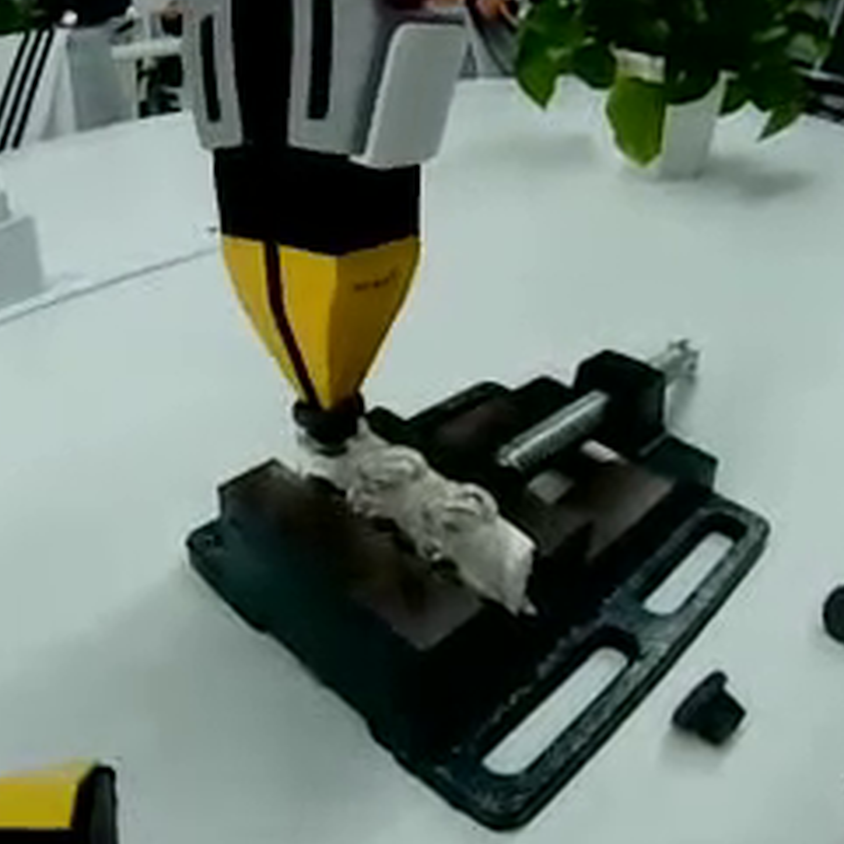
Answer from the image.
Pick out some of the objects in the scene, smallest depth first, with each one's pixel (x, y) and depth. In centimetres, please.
- black rubber knob: [709, 712], 17.9 cm
- black round cap: [327, 429], 18.4 cm

